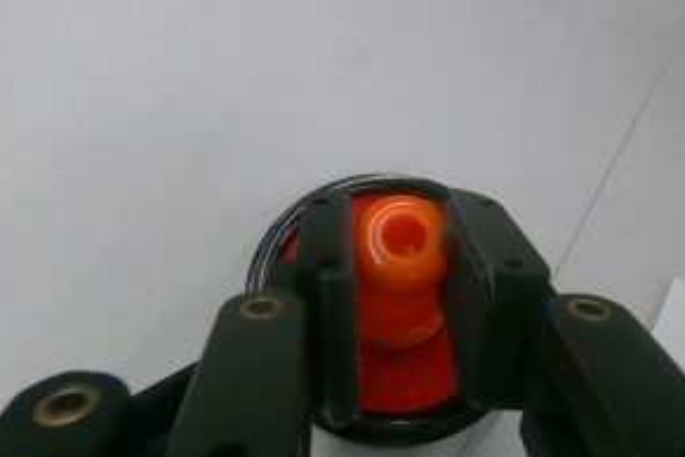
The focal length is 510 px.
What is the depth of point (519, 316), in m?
0.078
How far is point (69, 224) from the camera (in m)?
0.138
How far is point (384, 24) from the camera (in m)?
0.171
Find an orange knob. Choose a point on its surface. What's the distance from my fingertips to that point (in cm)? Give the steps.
Where the fingertips would meet: pixel (385, 260), depth ≈ 10.8 cm
Orange knob: pixel (401, 224), depth ≈ 10.4 cm
Ahead = object depth − fingertip depth = 10.4 − 10.8 = -0.4 cm
Right of the fingertips ≈ 0.3 cm
Down from the fingertips ≈ -0.7 cm
Distance = √(ahead² + right² + down²) = √((-0.4)² + 0.3² + (-0.7)²) = 0.9 cm
